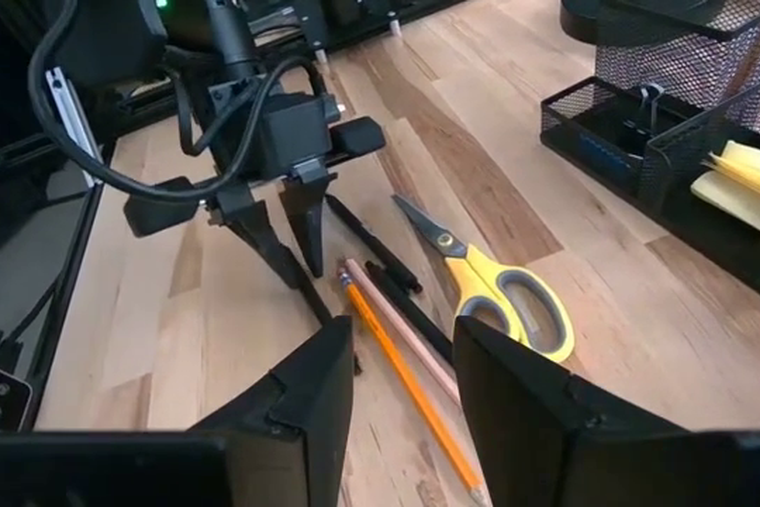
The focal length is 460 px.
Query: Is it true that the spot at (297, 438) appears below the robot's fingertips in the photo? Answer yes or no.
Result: Yes.
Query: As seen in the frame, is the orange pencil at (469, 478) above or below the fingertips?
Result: In the frame, the orange pencil at (469, 478) is below the fingertips.
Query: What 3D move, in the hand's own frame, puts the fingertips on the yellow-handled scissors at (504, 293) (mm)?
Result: The gripper should go 75 millimetres right, 67 millimetres down and 165 millimetres forward.
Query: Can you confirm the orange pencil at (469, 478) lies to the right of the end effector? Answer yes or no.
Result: yes
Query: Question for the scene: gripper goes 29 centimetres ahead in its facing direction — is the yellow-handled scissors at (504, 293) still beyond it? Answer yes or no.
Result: no
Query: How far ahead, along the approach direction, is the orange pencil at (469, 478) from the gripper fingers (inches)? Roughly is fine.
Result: 3 inches forward.
